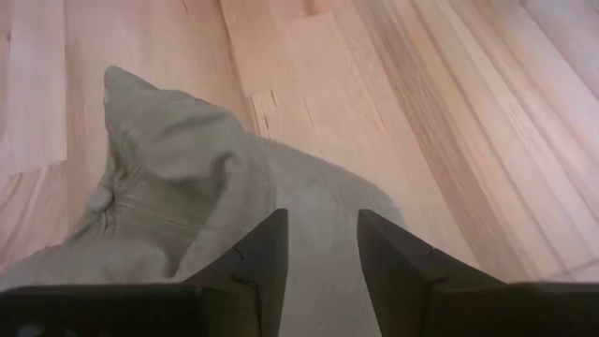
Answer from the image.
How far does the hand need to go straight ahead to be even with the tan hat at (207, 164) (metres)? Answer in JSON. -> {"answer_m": 0.056}
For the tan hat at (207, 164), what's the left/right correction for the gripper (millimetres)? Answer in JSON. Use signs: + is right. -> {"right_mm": -59}
